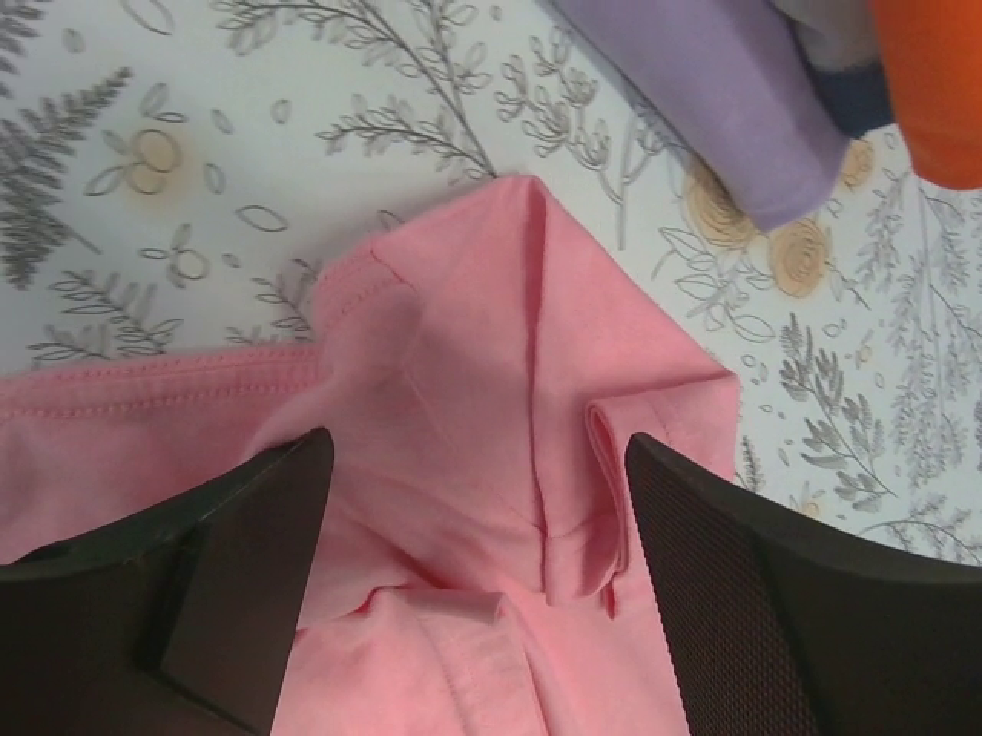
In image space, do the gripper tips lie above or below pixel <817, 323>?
Below
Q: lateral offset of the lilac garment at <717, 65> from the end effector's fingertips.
Right 2.4 in
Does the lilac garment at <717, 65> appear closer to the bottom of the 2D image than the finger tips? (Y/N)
N
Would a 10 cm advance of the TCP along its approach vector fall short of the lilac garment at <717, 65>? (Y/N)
N
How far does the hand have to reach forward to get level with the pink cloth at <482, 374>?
0.9 in
